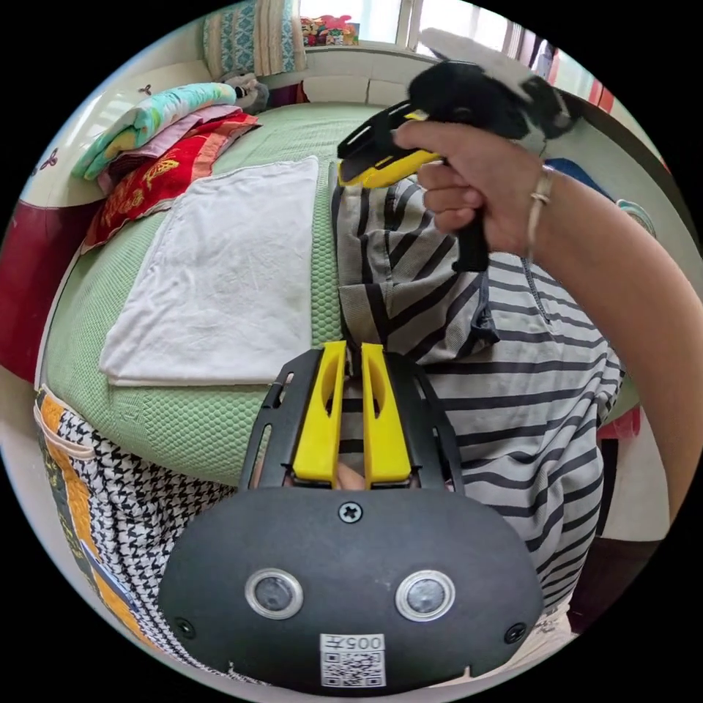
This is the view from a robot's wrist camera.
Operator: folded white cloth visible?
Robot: Yep
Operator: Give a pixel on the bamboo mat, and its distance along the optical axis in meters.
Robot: Not visible
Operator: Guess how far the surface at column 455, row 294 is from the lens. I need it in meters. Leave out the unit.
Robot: 0.199
